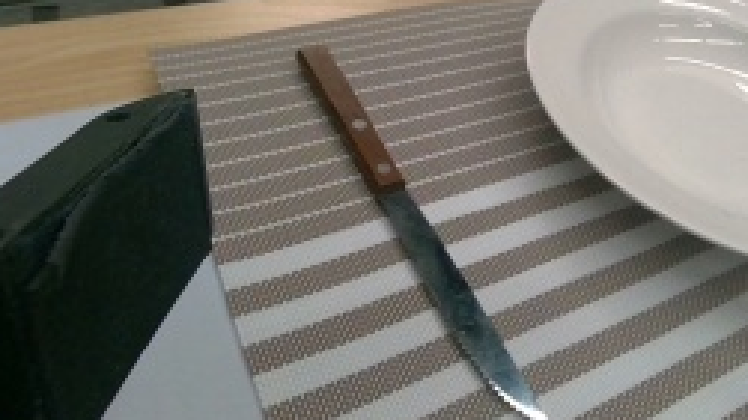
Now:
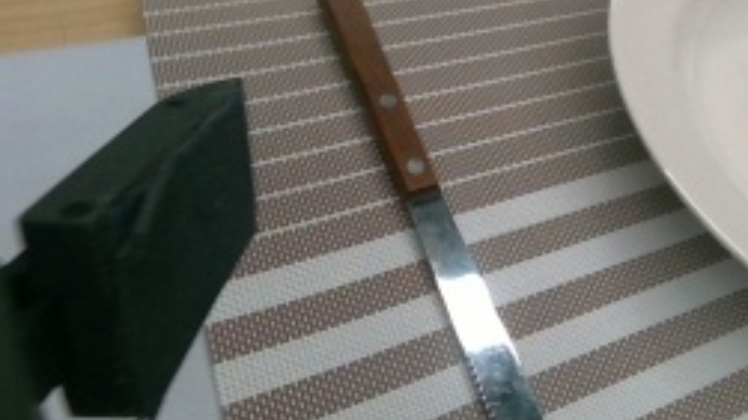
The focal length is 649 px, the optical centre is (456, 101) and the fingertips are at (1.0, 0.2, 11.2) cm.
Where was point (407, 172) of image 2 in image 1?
[378, 173]
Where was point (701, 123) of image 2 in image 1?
[612, 124]
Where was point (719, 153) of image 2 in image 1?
[629, 145]
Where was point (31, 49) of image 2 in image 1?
[66, 117]
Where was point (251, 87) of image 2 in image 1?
[247, 126]
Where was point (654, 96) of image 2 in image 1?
[571, 109]
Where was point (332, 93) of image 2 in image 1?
[314, 126]
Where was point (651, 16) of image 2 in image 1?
[561, 51]
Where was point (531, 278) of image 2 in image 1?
[486, 246]
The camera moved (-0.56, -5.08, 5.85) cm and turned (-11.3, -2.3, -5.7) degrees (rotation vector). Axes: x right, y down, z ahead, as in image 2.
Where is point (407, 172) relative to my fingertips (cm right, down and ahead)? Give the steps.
In image 1: (378, 173)
Lens distortion: small
Without the rotation = (378, 173) rotated by (11.3, 2.3, 5.7) degrees = (404, 38)
Parallax in y = 38 - 172 = -134 px
Pixels from centre = 38 - 101 = -63 px
Depth = (focal length * move down - pixels from centre * move ahead) / parallax = (649 * (-5.08) - (-63) * 5.85) / (-134) = (-3296.92 - (-368.55)) / (-134) = -2928.37 / (-134) = 21.9 cm
Right of the camera = (x - centre x) * depth / focal length = (407 - 456) * 21.9 / 649 = -1.7 cm
Down from the camera = (y - centre y) * depth / focal length = (172 - 101) * 21.9 / 649 = 2.4 cm
Offset = (right, down, depth) - fingertips = (-1.7, 2.4, 21.9) - (1.0, 0.2, 11.2) = (-2.7, 2.2, 10.7) cm
If I closed now, would that point be between the fingertips? no
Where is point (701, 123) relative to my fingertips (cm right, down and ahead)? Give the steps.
In image 1: (612, 124)
Lens distortion: small
Without the rotation = (612, 124) rotated by (11.3, 2.3, 5.7) degrees = (645, 12)
Parallax in y = 12 - 123 = -111 px
Pixels from centre = 12 - 101 = -89 px
Depth = (focal length * move down - pixels from centre * move ahead) / parallax = (649 * (-5.08) - (-89) * 5.85) / (-111) = (-3296.92 - (-520.65)) / (-111) = -2776.27 / (-111) = 25.0 cm
Right of the camera = (x - centre x) * depth / focal length = (701 - 456) * 25.0 / 649 = 9.4 cm
Down from the camera = (y - centre y) * depth / focal length = (123 - 101) * 25.0 / 649 = 0.8 cm
Offset = (right, down, depth) - fingertips = (9.4, 0.8, 25.0) - (1.0, 0.2, 11.2) = (8.4, 0.6, 13.8) cm
If I closed now, would that point be between the fingertips? no
